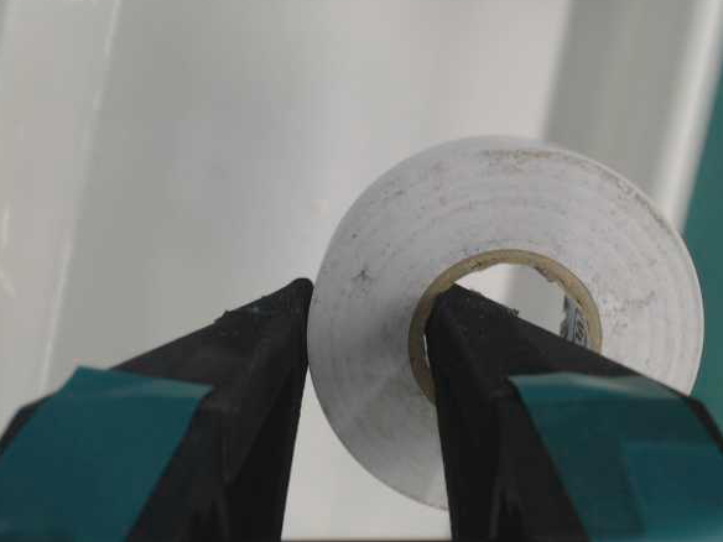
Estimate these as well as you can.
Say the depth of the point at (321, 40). 29 centimeters
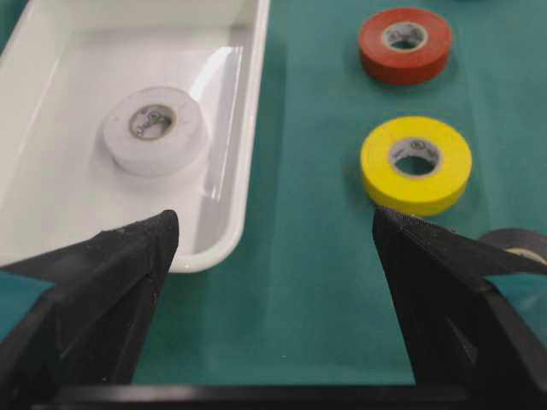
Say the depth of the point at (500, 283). 10 centimeters
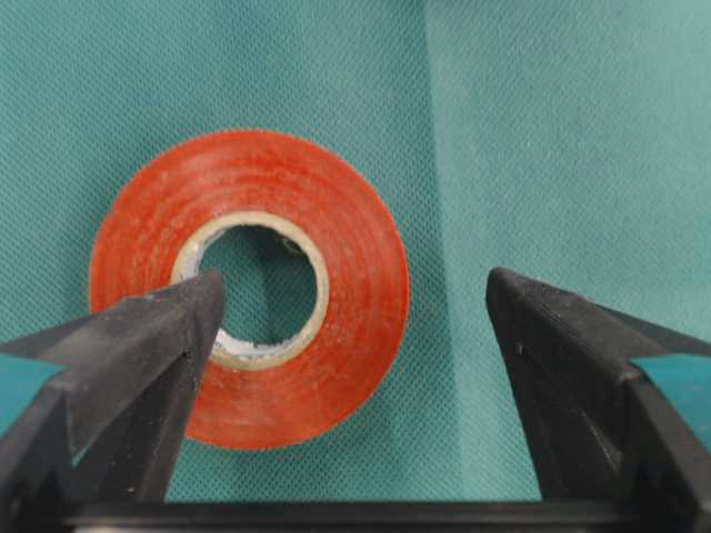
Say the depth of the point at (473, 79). 18 centimeters
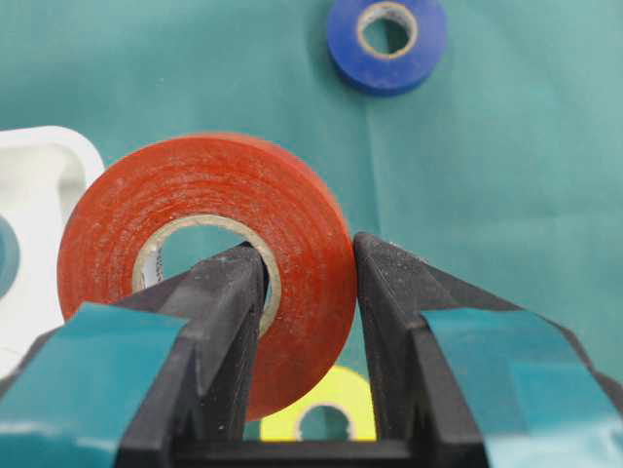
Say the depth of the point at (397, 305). 10 centimeters
